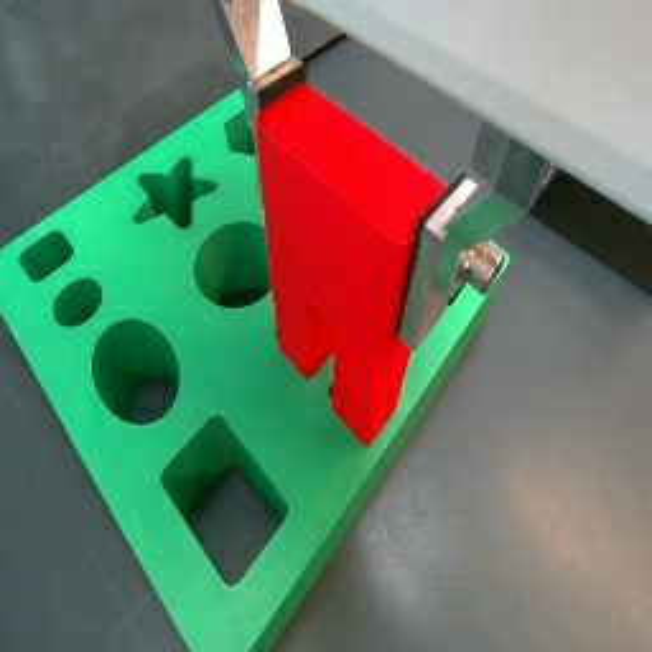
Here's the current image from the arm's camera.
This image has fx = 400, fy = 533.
The camera depth at the green board located at column 154, row 485 is 17.6 centimeters.
Measured from the camera, the closer of the square located at column 227, row 490 and the star located at column 166, row 197 is the square.
The straight-line distance between the green board located at column 154, row 485 and the star located at column 166, row 197 is 16.6 centimeters.
The range from the camera to the spot at pixel column 250, row 227 is 25.3 centimeters.
Of the spot at pixel column 380, row 546 and the spot at pixel column 138, row 393, the more distant from the viewpoint is the spot at pixel column 138, row 393.
